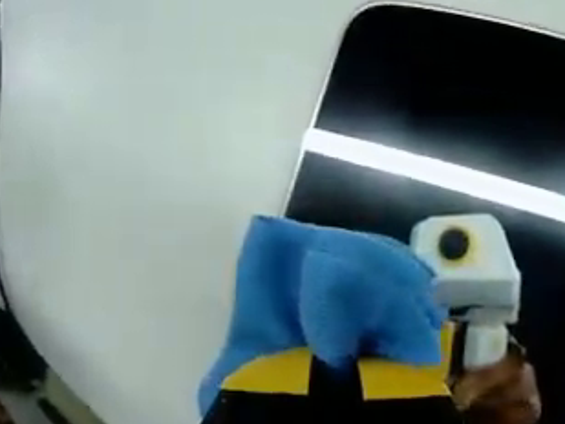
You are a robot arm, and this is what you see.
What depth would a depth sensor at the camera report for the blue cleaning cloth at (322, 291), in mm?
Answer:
106
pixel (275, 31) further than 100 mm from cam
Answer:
yes
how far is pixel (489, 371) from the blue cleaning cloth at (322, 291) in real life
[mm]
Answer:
63
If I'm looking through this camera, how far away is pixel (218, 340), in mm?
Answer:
162
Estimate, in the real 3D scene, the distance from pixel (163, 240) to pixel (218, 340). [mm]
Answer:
54
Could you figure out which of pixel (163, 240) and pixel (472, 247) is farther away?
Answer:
pixel (163, 240)
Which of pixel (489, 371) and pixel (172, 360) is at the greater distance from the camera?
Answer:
pixel (172, 360)
